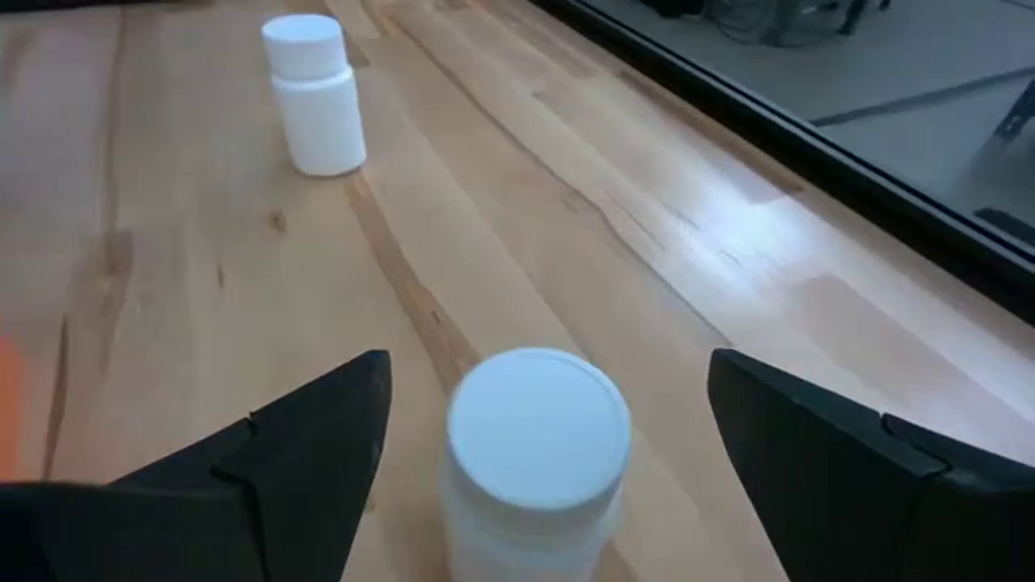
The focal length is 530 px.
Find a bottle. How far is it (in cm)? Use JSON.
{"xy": [303, 37], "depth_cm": 24.0}
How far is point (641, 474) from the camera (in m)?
0.17
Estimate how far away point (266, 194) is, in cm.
26.8
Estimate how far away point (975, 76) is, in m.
2.68
